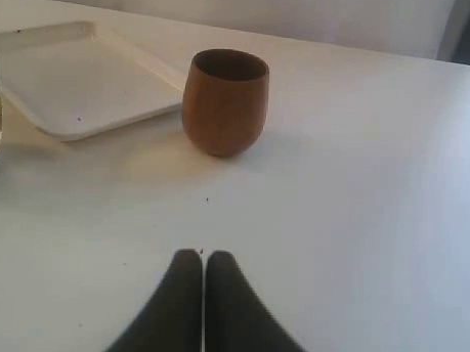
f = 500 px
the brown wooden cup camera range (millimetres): 398
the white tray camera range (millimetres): 532
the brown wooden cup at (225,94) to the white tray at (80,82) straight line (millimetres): 201
